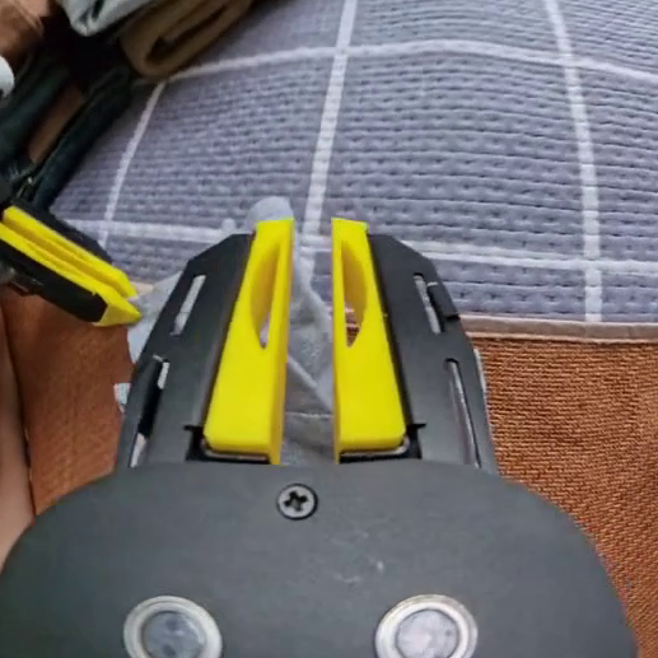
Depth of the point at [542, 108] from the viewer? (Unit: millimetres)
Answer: ~224 mm
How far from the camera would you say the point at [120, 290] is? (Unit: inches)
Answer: ~10.4 in
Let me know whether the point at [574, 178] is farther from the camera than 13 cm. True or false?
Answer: true
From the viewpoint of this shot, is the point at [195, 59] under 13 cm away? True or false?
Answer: false
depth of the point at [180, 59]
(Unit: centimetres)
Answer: ~29.4 cm
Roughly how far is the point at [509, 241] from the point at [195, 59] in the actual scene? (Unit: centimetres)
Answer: ~37.3 cm
